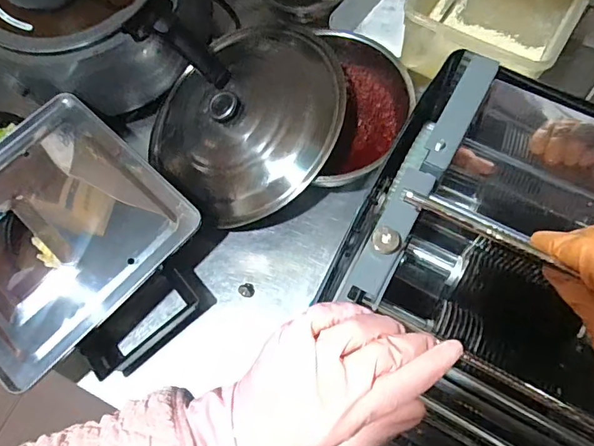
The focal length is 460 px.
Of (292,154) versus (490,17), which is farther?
(490,17)

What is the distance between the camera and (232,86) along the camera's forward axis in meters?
0.660

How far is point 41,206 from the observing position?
0.622m

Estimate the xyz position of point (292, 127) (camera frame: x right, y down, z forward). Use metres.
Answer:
(-0.006, -0.128, 0.614)

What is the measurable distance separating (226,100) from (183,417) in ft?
1.437

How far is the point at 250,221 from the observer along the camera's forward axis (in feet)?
2.011

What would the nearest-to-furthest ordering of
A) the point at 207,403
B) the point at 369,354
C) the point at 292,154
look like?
the point at 369,354
the point at 207,403
the point at 292,154

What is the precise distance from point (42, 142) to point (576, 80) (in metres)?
0.855

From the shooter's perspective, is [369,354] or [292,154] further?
[292,154]

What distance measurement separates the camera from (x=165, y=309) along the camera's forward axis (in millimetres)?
636

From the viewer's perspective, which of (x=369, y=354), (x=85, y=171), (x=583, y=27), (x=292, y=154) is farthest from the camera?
(x=583, y=27)

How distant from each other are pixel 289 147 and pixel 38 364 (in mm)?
392

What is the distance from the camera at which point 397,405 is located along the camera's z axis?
0.279 metres

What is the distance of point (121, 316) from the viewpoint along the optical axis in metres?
0.610

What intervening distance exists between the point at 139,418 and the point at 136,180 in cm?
35.7

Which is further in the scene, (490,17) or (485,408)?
(490,17)

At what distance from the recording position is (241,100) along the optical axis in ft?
2.109

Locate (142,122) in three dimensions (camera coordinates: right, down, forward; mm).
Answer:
(-246, -160, 737)

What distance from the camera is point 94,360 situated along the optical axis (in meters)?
0.592

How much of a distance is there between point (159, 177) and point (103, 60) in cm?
17.7

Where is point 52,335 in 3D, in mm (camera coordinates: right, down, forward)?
(-289, 133, 550)

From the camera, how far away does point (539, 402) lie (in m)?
0.316

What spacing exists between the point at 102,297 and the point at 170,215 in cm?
12.5
